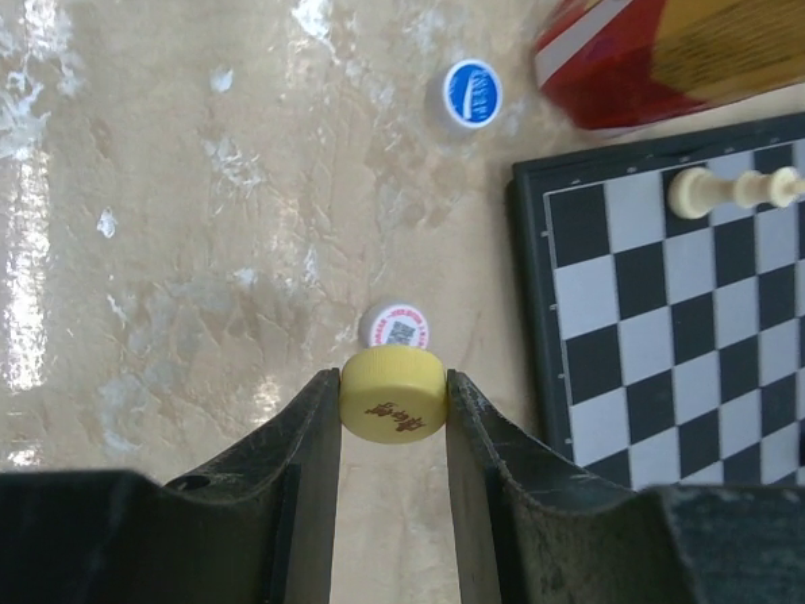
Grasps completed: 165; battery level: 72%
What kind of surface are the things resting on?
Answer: They are on a shiny beige surface with whitish worn patches.
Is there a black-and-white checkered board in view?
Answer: Yes, on the right.
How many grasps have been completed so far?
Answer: So far, 165 grasps have been completed.
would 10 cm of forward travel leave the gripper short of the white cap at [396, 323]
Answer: nope
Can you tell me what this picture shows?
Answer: A dark gripper holds a yellow cap above a worn beige surface, with two other caps, a checkered board with a cream-coloured piece on it, and a red and yellow object nearby.
